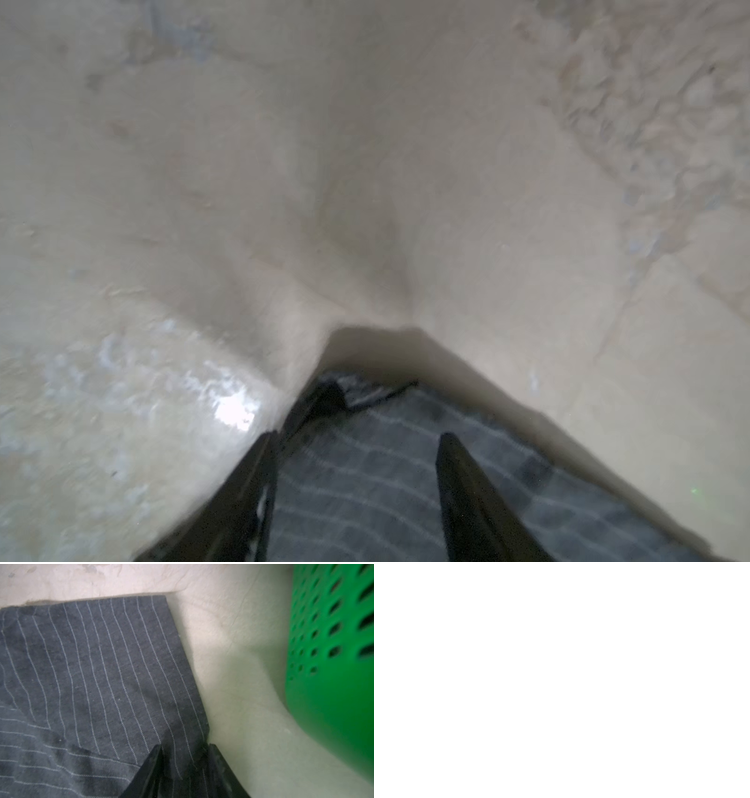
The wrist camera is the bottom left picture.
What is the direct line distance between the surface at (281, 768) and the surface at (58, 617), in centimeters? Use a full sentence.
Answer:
The actual distance between the surface at (281, 768) and the surface at (58, 617) is close to 22.3 centimeters.
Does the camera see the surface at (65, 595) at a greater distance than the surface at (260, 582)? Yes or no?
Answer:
Yes
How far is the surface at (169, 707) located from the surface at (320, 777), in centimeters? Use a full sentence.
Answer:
Measured point to point, the surface at (169, 707) and the surface at (320, 777) are 11.0 centimeters apart.
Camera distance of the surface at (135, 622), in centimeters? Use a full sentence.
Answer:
The photo places the surface at (135, 622) at a depth of 11.4 centimeters.
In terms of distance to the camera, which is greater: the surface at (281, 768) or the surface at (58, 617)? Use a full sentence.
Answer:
Out of the surface at (281, 768) and the surface at (58, 617), the one further from the camera is the surface at (58, 617).
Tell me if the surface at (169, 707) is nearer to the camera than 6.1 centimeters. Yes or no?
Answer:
No
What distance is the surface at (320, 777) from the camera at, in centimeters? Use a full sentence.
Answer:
The surface at (320, 777) sits 8.7 centimeters from the camera.
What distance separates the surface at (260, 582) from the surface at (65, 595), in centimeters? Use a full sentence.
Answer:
distance from the surface at (260, 582) to the surface at (65, 595) is roughly 18.4 centimeters
